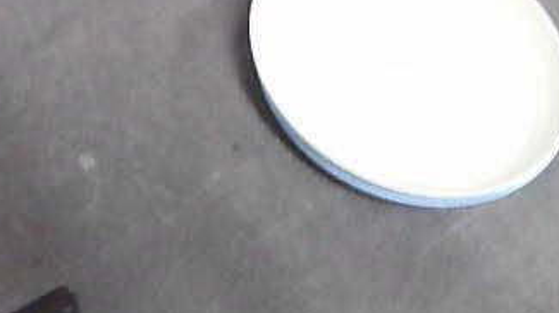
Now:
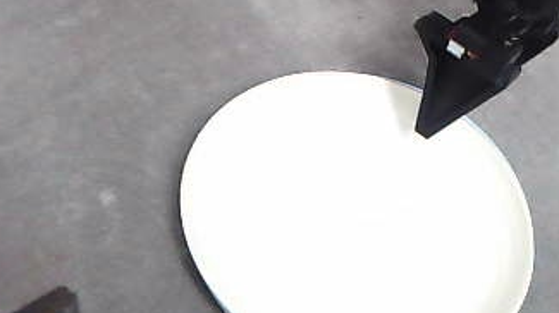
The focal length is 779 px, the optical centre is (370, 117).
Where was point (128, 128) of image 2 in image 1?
[107, 85]
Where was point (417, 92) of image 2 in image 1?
moved
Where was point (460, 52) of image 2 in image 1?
moved
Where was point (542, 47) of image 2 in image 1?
moved
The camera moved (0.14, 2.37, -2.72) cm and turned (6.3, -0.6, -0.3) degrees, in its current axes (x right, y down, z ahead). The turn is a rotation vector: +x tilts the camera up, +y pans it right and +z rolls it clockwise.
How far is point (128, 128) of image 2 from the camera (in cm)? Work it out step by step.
Same point in image 1: (107, 85)
Lens distortion: small
Corrected for the turn = (107, 85) rotated by (-6.3, 0.6, 0.3) degrees = (116, 169)
Shift in y = 169 - 128 = 41 px
Pixels from centre = 169 - 117 = 52 px
Depth = (focal length * move down - pixels from centre * move ahead) / shift = (779 * 2.37 - 52 * (-2.72)) / 41 = (1846.23 - (-141.44)) / 41 = 1987.67 / 41 = 48.5 cm
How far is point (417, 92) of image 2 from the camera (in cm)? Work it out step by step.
Same point in image 1: it moved, so can't triangulate
Estimated depth: about 52.2 cm
